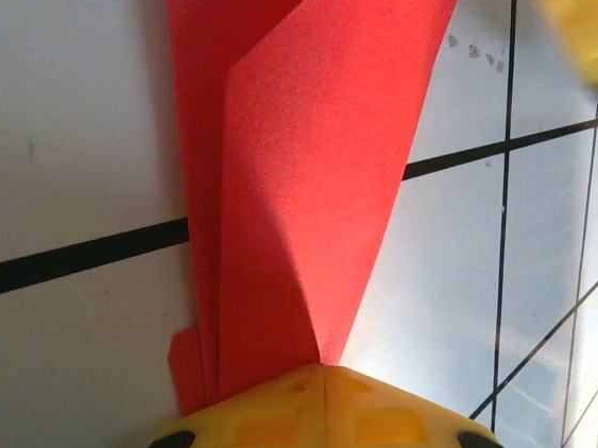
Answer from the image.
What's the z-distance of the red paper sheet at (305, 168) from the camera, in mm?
About 81 mm from the camera.

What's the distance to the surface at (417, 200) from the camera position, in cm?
Estimated at 11.1 cm.

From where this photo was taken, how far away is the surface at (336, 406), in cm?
7.1 cm from the camera.

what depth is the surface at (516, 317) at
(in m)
It's 0.170 m away.

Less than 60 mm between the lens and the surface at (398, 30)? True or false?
false

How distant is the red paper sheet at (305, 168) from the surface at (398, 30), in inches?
1.5 in or so.

